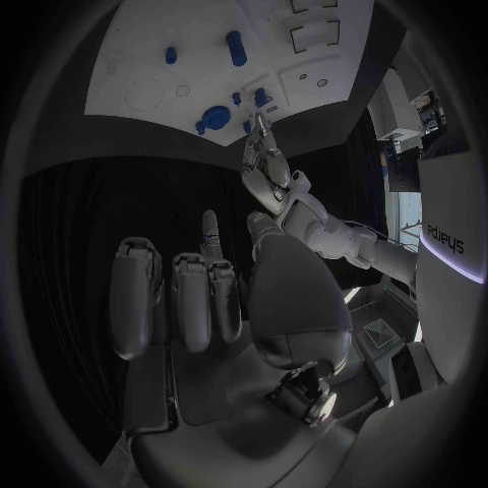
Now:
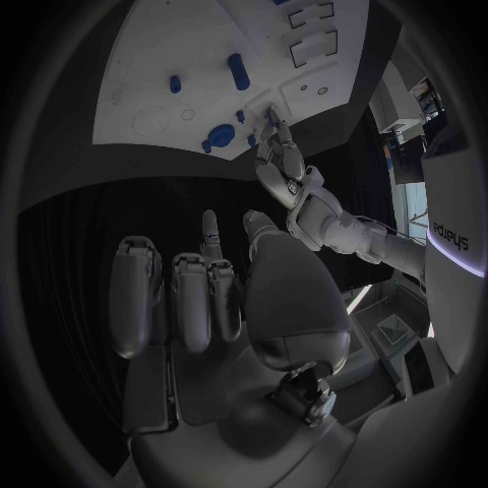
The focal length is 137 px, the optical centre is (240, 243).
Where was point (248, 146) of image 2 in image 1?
[243, 133]
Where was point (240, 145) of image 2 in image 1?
[235, 131]
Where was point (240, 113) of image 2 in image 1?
[236, 95]
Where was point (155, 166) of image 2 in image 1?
[146, 144]
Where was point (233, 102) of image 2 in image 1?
[229, 82]
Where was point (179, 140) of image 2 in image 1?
[172, 118]
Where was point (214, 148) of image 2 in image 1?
[207, 131]
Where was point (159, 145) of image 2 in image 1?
[151, 122]
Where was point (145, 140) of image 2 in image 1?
[138, 115]
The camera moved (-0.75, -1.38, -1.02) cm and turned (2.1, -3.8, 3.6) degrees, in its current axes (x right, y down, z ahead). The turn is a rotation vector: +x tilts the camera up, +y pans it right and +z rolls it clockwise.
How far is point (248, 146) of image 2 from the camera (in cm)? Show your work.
Match in image 1: (243, 133)
Lens distortion: too large to triangulate
Depth ≈ 37.7 cm
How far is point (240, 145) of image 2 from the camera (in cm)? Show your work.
Match in image 1: (235, 131)
Lens distortion: too large to triangulate
Depth ≈ 35.8 cm
